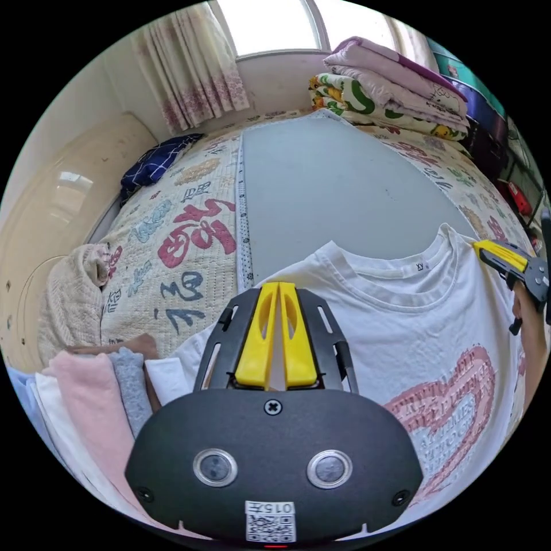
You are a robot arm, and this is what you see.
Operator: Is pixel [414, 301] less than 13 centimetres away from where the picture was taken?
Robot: no
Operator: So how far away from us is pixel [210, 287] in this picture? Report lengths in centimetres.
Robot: approx. 28.7 centimetres
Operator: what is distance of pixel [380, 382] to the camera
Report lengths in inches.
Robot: approx. 6.0 inches
